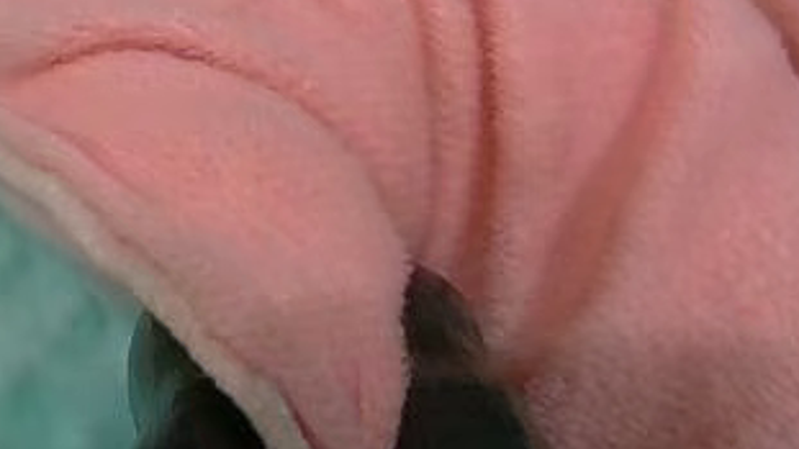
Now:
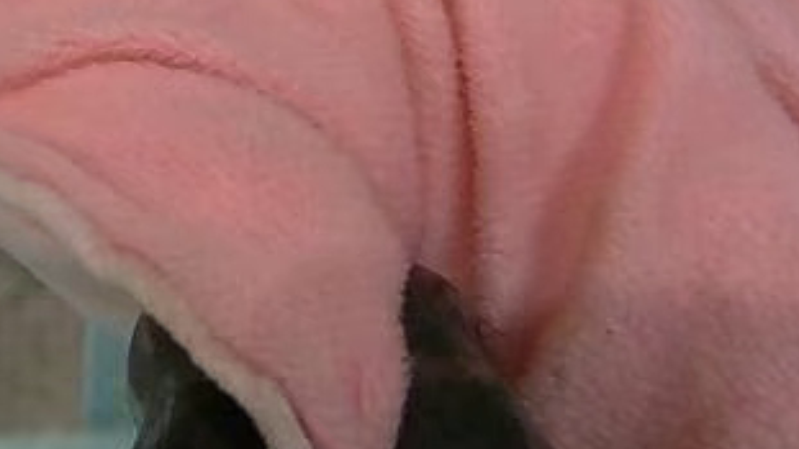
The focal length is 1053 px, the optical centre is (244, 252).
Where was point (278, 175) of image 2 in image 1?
moved
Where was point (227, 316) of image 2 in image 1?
moved
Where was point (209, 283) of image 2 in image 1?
moved
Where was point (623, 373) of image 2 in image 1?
moved
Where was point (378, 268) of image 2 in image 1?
moved
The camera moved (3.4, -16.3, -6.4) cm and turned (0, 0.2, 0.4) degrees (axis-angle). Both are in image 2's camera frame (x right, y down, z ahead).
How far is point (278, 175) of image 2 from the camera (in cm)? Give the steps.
Same point in image 1: it moved, so can't triangulate
Depth ≈ 7.6 cm
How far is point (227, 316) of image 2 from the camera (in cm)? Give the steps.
Same point in image 1: it moved, so can't triangulate
Depth ≈ 6.7 cm
